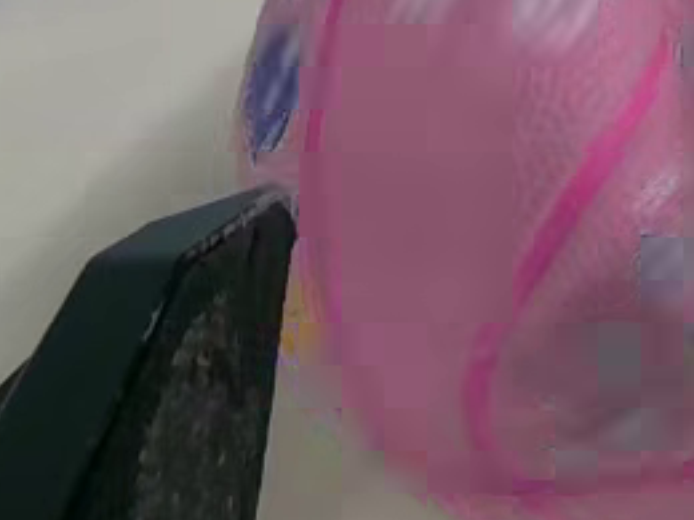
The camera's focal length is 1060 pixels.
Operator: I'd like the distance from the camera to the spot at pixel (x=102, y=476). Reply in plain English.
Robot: In this image, the depth of the spot at pixel (x=102, y=476) is roughly 2.5 inches.
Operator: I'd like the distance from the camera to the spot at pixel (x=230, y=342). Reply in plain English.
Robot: In this image, the depth of the spot at pixel (x=230, y=342) is roughly 3.3 inches.
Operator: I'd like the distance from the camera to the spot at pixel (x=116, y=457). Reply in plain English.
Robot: In this image, the depth of the spot at pixel (x=116, y=457) is roughly 2.6 inches.
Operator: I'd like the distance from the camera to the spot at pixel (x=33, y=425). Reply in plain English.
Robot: In this image, the depth of the spot at pixel (x=33, y=425) is roughly 2.6 inches.
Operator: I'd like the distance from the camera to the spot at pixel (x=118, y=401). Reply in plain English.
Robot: In this image, the depth of the spot at pixel (x=118, y=401) is roughly 2.7 inches.
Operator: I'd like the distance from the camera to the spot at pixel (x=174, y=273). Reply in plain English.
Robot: In this image, the depth of the spot at pixel (x=174, y=273) is roughly 3.0 inches.
